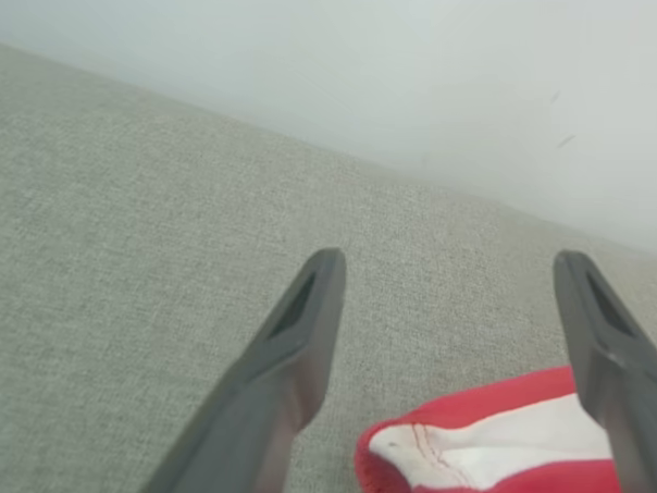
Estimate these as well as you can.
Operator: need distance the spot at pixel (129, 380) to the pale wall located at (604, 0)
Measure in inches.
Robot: About 17.1 in
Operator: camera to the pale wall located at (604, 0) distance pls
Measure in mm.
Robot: About 394 mm
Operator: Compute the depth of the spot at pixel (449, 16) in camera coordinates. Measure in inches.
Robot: About 16.6 in
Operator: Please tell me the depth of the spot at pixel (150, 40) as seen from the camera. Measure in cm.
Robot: About 46.7 cm
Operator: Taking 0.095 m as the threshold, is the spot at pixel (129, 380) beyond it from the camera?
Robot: Yes
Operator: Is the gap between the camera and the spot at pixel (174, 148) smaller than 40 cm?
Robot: Yes
